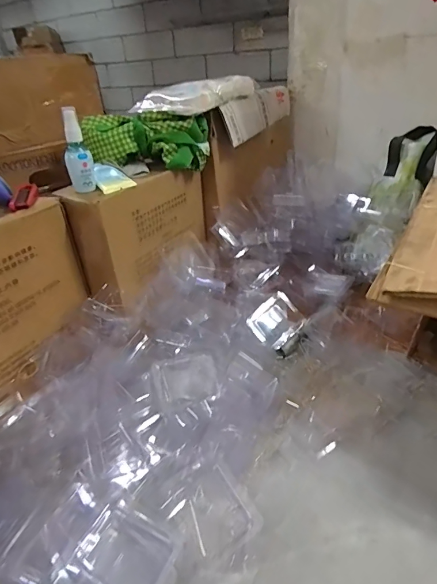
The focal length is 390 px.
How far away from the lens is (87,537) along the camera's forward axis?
413mm

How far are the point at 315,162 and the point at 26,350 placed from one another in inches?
31.49

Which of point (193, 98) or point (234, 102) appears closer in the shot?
point (193, 98)

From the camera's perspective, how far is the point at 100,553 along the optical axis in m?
0.401

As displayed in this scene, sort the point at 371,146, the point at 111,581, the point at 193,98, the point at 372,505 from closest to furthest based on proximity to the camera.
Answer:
the point at 111,581, the point at 372,505, the point at 193,98, the point at 371,146

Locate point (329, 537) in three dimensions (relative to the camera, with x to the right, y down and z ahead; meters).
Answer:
(0.117, 0.257, 0.411)

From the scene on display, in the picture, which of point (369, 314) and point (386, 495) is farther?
point (369, 314)

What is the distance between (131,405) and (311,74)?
0.857 meters

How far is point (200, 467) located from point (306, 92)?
34.84 inches

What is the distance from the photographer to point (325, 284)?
772mm

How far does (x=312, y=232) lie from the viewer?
0.823 metres

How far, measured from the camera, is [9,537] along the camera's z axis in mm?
416

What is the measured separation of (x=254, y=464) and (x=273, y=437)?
1.85 inches

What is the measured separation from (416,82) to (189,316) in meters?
0.692

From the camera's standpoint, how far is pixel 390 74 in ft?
2.721

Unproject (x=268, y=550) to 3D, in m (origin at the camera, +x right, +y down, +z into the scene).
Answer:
(0.051, 0.264, 0.401)

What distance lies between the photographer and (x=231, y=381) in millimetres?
560

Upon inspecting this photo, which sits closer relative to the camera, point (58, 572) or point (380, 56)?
point (58, 572)

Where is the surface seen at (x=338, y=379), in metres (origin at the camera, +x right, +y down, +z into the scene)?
(0.184, 0.134, 0.596)

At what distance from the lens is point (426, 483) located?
17.81 inches

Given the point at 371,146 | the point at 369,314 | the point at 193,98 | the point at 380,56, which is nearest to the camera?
the point at 193,98

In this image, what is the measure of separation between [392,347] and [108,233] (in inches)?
19.74

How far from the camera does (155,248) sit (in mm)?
705
